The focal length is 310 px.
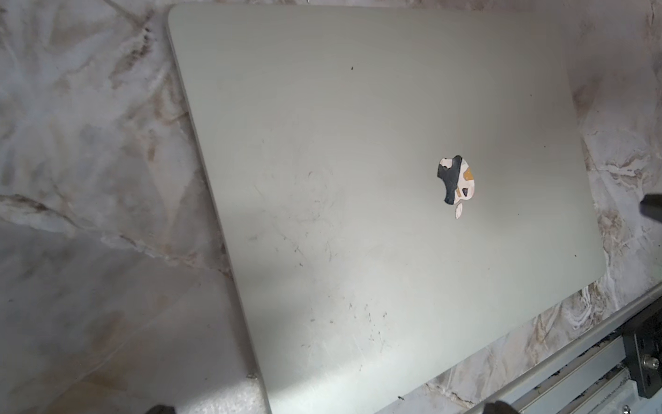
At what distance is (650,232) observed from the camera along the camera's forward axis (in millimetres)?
336

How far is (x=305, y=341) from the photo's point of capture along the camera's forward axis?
0.520ft

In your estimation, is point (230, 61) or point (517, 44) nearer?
point (230, 61)

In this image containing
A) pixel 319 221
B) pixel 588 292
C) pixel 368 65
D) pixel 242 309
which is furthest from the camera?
pixel 588 292

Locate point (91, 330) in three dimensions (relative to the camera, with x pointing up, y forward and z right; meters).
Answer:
(-0.049, 0.128, -0.101)

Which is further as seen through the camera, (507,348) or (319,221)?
(507,348)

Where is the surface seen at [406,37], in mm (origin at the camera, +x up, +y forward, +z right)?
(103, 220, 49)

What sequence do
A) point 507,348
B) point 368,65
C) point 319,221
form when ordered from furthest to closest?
1. point 507,348
2. point 368,65
3. point 319,221

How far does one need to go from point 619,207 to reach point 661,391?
0.184 metres

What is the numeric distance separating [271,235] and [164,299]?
0.056 m

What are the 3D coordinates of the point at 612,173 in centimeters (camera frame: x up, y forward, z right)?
(2.9, 31.7, 27.8)

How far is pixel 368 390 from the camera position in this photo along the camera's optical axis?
0.558 feet

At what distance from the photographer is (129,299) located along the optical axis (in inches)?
5.32

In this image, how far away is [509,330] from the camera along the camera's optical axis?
0.741 feet

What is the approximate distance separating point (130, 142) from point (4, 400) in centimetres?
10.6

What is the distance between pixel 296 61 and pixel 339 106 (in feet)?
0.106

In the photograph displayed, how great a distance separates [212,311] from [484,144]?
0.212 metres

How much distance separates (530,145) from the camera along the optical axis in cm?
26.2

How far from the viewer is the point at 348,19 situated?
0.202 metres

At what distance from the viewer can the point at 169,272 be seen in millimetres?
143

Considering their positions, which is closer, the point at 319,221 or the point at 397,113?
the point at 319,221

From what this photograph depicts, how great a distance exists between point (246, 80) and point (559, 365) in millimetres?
308

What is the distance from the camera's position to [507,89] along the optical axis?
0.847ft
